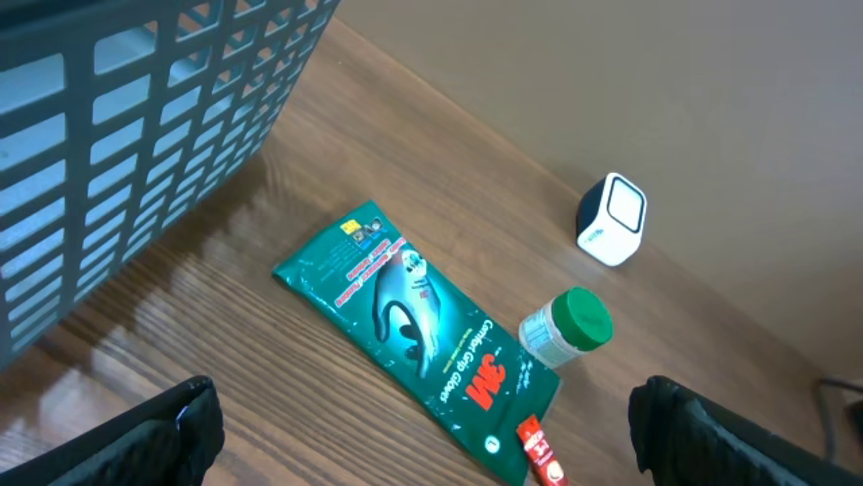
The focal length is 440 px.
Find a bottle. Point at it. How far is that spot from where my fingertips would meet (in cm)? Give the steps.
Where the fingertips would meet: at (429, 399), depth ≈ 9.5 cm
Bottle: at (568, 328), depth ≈ 44.4 cm
Ahead = object depth - fingertip depth = 44.4 - 9.5 = 34.9 cm
Right of the fingertips ≈ 13.7 cm
Down from the fingertips ≈ 5.2 cm
Straight-line distance = √(ahead² + right² + down²) = √(34.9² + 13.7² + 5.2²) = 37.9 cm
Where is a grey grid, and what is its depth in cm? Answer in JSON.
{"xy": [117, 200], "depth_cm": 23.4}
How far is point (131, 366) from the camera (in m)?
0.293
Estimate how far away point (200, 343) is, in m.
0.324
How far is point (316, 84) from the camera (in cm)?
57.3
